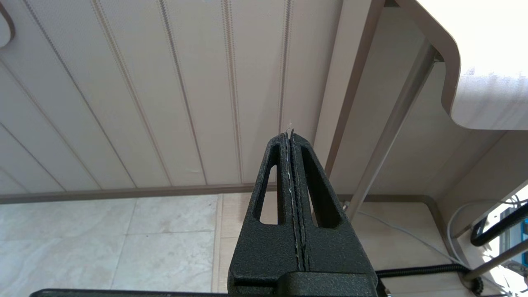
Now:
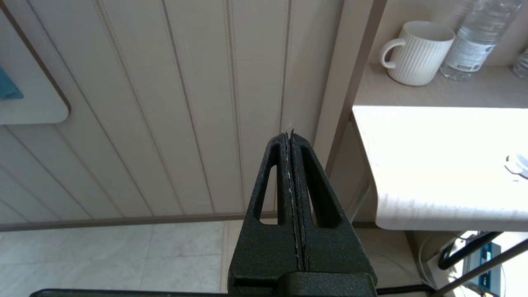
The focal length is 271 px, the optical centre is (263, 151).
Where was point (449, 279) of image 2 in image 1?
[484, 258]
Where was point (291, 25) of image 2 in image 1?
out of view
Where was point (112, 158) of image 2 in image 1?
[79, 105]
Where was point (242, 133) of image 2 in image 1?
[237, 71]
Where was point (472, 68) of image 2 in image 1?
out of view
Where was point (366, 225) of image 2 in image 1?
[383, 198]
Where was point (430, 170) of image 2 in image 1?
out of view
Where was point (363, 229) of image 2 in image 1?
[379, 203]
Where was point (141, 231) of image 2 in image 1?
[121, 205]
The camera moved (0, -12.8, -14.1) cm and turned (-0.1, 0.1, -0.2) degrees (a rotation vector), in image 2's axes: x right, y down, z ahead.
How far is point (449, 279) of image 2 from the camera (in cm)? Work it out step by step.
Match in image 1: (484, 258)
Lens distortion: small
With the camera's turn undone = (484, 258) rotated by (0.1, -0.1, 0.2) degrees = (483, 258)
Disparity in x = 483 - 449 = 34 px
Pixels from centre = 483 - 263 = 220 px
Depth = (focal length * move right - pixels from centre * move ahead) / disparity = (271 * 0 - 220 * (-14.1)) / 34 = (0 - (-3102)) / 34 = 3102 / 34 = 91.2 cm
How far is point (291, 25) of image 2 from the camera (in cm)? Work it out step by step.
Match in image 1: out of view, so can't triangulate
Estimated depth: about 52.1 cm
